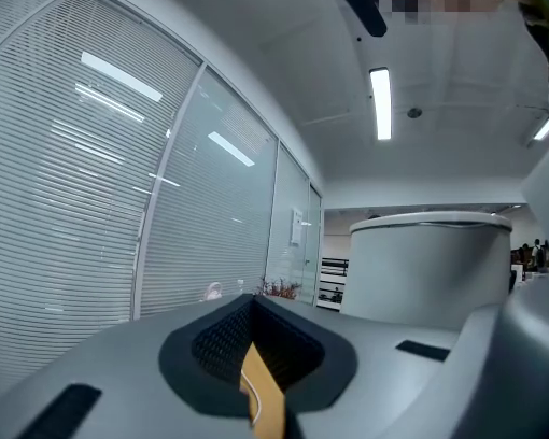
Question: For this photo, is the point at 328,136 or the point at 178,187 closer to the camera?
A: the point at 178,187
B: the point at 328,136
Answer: A

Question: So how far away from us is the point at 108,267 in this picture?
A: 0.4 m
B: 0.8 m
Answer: A

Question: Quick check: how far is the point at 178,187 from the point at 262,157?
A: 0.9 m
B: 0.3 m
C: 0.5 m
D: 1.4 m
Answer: A

